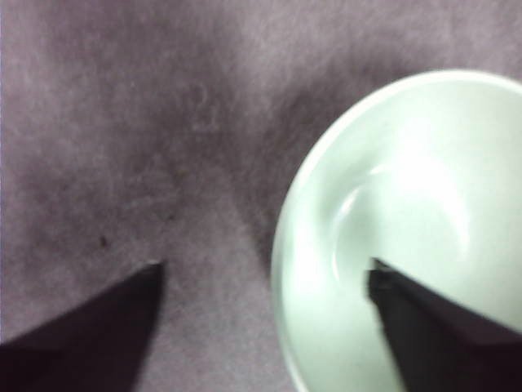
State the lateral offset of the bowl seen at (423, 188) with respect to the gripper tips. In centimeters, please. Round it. Right 8 centimeters
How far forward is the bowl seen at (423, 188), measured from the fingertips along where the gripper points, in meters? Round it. 0.05 meters
